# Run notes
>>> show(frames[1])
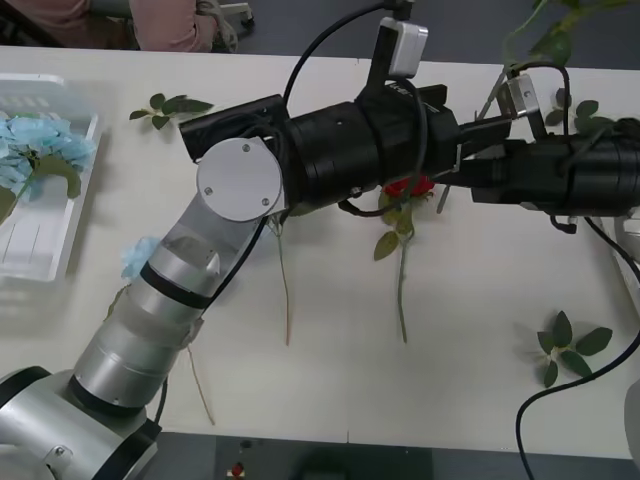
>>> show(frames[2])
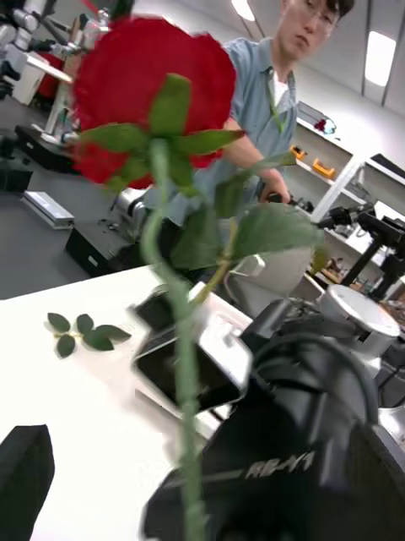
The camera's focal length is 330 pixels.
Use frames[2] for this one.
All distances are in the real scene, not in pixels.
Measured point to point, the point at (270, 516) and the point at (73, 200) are 318.4cm apart.
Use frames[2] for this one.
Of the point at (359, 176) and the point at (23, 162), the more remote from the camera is the point at (359, 176).
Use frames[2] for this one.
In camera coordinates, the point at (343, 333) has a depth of 24.6cm.
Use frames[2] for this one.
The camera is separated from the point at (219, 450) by 17.2cm.
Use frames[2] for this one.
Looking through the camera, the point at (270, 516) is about 12.9cm away.
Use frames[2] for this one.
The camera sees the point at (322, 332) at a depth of 23.6cm.
